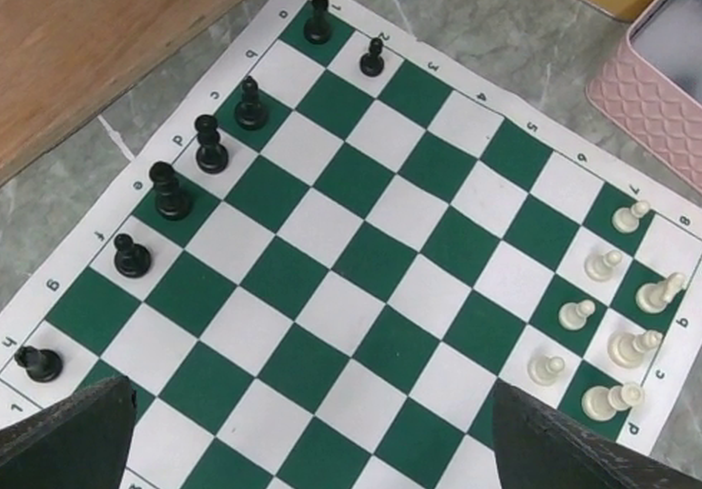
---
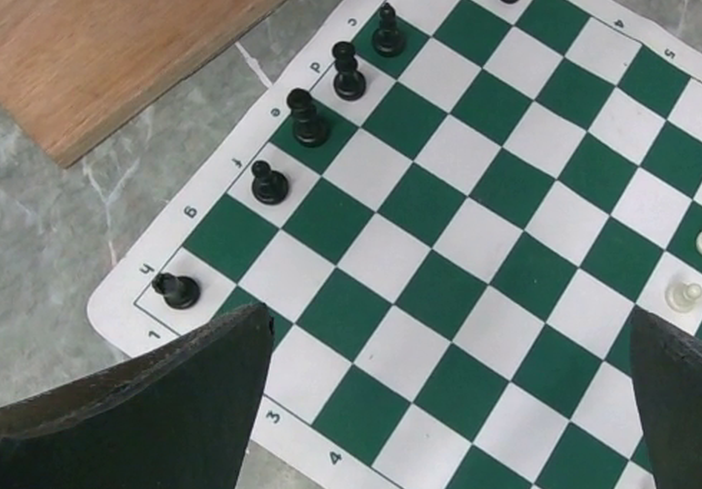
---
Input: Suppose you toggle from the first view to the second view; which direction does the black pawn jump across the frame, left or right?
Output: right
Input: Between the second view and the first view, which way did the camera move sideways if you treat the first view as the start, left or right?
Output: left
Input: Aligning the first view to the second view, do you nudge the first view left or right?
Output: right
